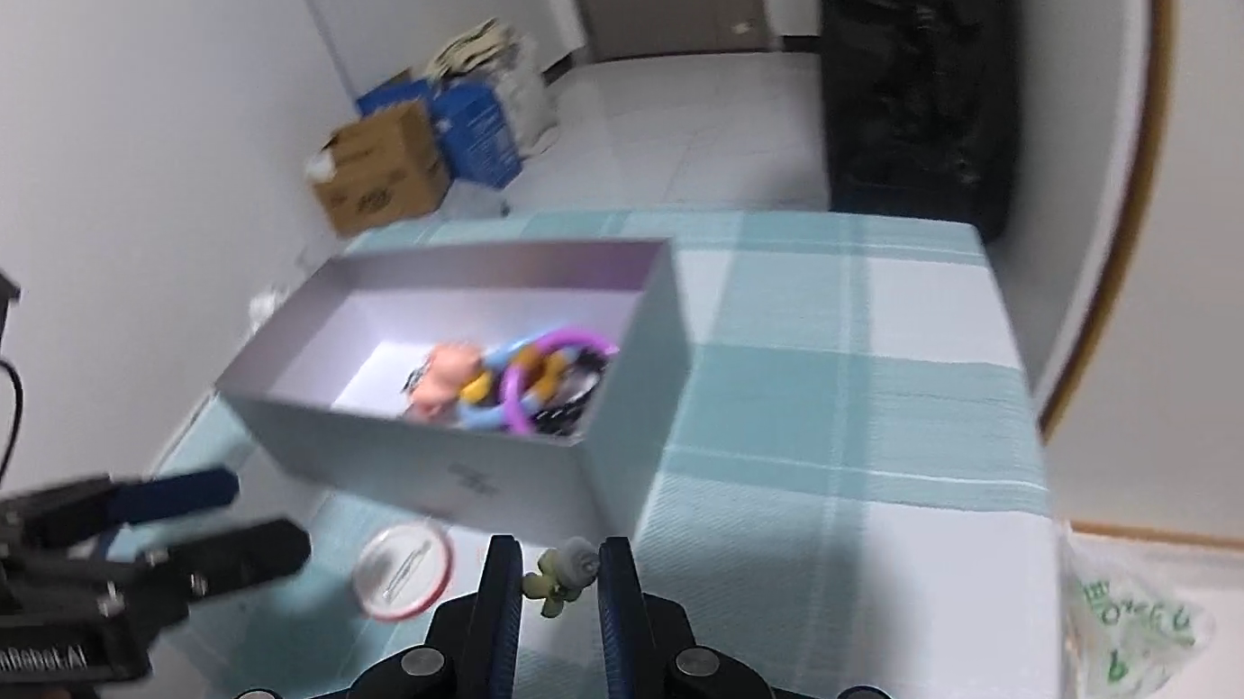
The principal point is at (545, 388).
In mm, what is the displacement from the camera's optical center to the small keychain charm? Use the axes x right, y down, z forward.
[1, 35, 118]
